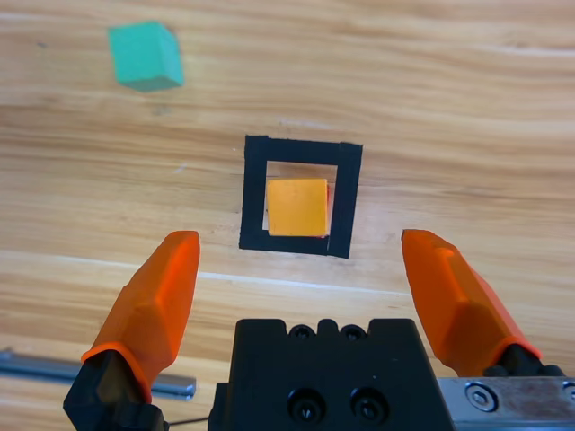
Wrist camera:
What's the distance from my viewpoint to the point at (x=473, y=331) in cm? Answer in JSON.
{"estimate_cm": 10.0}
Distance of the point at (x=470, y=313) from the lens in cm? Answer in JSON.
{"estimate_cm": 9.9}
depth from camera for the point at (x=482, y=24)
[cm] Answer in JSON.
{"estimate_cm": 27.9}
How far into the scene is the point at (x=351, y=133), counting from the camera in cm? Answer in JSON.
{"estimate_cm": 30.3}
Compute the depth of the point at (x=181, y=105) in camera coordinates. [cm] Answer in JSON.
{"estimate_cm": 30.9}
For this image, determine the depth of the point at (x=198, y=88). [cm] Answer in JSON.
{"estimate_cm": 30.5}
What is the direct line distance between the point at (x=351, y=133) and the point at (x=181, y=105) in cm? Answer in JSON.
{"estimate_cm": 15.1}
